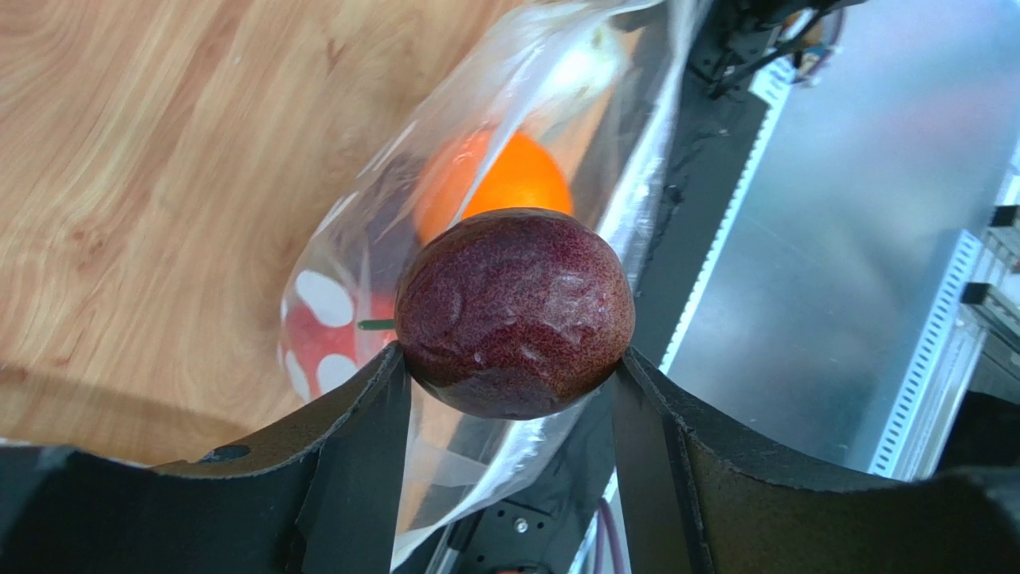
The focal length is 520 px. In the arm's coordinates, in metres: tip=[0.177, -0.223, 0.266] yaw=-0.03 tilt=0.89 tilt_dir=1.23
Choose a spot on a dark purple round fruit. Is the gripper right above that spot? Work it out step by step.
Dark purple round fruit: pixel (515, 313)
Going straight down, the gripper lands at: (514, 357)
Error right in the image ≈ -0.010 m
Error up in the image ≈ 0.015 m
Image right, in the arm's axes = (cos(yaw), sin(yaw)) = (cos(-0.03), sin(-0.03)) = (1.000, -0.030)
Image up, in the arm's axes = (-sin(yaw), cos(yaw)) = (0.030, 1.000)
Move = error right × image right + error up × image up = -0.010 × (1.000, -0.030) + 0.015 × (0.030, 1.000) = (-0.010, 0.015) m
Goal = tip + move = (0.177, -0.223) + (-0.010, 0.015) = (0.167, -0.208) m
Distance to move = √((-0.010)² + 0.015²) = 0.018 m
Lined up (within 0.02 m)? 0.018 < 0.02, so yes
